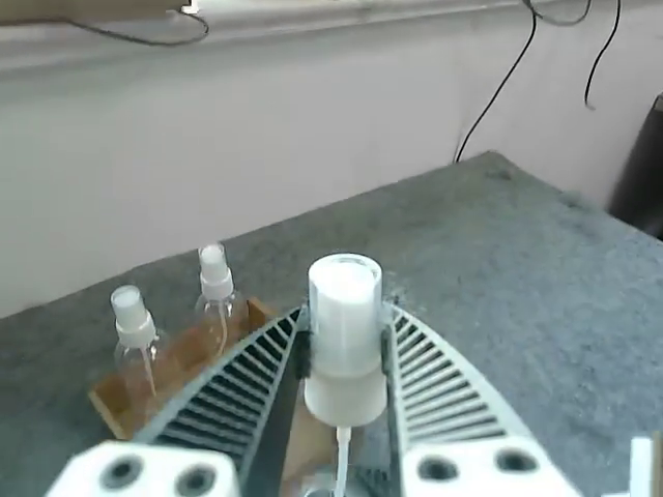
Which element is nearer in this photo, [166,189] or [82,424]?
[82,424]

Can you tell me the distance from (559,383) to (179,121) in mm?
427

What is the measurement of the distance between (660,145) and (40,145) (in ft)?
3.86

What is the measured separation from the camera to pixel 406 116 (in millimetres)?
622

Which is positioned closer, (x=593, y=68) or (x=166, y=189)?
(x=166, y=189)

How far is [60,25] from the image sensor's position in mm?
330

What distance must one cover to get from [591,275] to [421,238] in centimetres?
19.5

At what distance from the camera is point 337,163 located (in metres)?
0.60

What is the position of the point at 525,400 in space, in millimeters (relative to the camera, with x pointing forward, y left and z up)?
(405, -168, -131)

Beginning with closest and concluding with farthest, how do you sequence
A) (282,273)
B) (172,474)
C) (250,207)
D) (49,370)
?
1. (172,474)
2. (49,370)
3. (282,273)
4. (250,207)

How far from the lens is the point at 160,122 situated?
44.1 centimetres

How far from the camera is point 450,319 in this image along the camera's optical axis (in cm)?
47.6

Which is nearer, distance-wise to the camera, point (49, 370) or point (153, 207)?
point (49, 370)

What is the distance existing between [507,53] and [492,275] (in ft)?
1.13

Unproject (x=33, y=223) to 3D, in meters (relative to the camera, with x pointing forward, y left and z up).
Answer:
(0.425, 0.270, 0.023)

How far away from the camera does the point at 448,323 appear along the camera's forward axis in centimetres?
47.1

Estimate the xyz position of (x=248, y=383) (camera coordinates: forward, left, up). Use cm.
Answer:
(10.3, 1.8, -3.0)

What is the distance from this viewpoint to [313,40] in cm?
48.5

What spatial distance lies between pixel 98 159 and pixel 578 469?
1.569 ft

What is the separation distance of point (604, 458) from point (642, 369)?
0.374ft

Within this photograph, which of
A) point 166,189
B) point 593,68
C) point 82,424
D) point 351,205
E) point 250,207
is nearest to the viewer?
point 82,424

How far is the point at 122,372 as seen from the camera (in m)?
0.33

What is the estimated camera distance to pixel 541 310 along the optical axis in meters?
0.49
